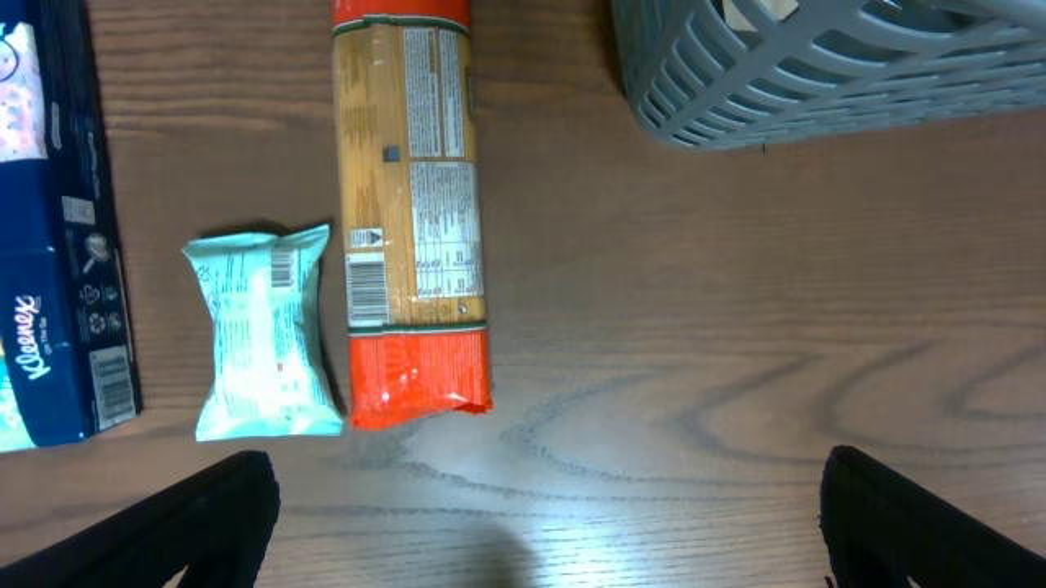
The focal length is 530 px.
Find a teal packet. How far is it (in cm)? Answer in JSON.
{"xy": [262, 334], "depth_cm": 30.6}
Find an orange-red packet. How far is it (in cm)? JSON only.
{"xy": [409, 213], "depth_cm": 31.0}
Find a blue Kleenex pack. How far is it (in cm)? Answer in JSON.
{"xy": [48, 245], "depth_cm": 28.0}
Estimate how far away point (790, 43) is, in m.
0.153
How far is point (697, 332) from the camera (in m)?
0.357
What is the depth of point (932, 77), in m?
0.170
